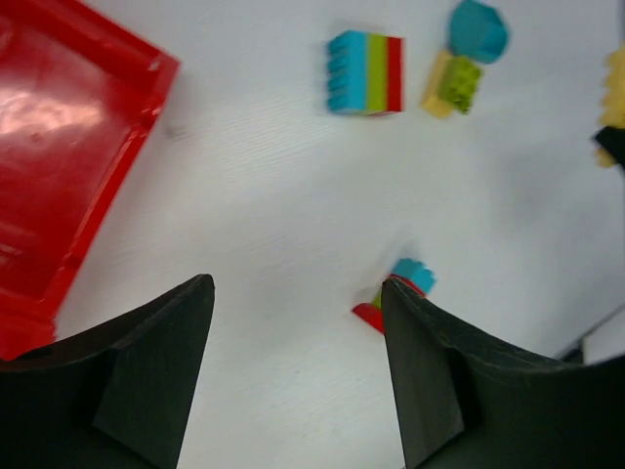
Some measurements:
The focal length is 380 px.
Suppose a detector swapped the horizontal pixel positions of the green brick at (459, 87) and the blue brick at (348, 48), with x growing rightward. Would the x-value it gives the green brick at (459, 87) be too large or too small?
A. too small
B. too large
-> A
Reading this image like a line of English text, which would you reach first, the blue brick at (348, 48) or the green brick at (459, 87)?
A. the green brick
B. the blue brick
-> B
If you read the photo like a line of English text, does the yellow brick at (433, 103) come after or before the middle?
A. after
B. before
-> A
